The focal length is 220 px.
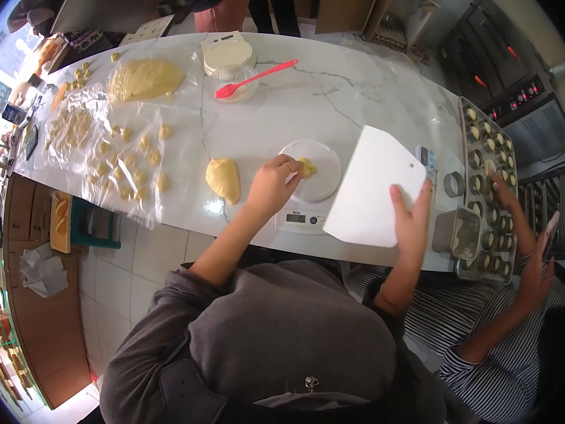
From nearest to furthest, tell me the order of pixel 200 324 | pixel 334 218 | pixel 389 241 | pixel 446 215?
1. pixel 200 324
2. pixel 389 241
3. pixel 334 218
4. pixel 446 215

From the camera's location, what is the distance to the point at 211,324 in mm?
175

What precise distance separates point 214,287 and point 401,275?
0.916ft

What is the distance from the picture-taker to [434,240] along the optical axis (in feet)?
1.46

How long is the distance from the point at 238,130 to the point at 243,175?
107 millimetres

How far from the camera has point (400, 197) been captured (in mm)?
284

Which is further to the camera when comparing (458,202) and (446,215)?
(458,202)

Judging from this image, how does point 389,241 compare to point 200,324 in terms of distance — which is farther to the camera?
point 389,241

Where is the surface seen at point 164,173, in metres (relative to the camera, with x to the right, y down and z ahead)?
(-0.260, -0.084, 0.427)

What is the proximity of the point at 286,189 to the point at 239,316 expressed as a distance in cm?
22.2

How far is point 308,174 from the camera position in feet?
1.33

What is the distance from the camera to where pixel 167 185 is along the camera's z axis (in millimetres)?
426

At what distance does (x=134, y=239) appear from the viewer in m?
1.17

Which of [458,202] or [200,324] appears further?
[458,202]

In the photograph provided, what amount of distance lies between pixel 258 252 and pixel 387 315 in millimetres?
276

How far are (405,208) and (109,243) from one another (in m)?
1.56

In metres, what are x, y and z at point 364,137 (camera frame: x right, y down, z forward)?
(0.133, -0.118, 0.316)

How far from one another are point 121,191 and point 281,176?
37.4cm

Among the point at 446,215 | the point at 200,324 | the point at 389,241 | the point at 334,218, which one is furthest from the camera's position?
the point at 446,215

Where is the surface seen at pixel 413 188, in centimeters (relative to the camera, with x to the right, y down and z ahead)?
(19.5, -3.4, 27.9)

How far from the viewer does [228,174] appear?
0.42 meters

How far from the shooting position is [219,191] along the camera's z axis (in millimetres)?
424

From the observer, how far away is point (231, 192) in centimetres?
42.4
